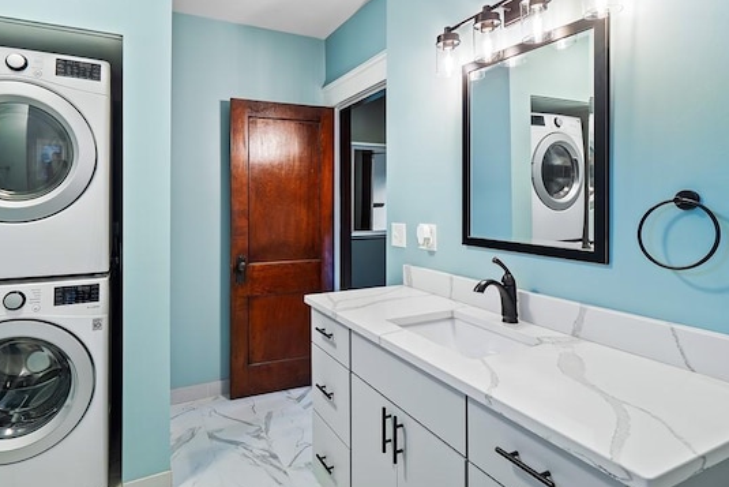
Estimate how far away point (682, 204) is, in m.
1.046
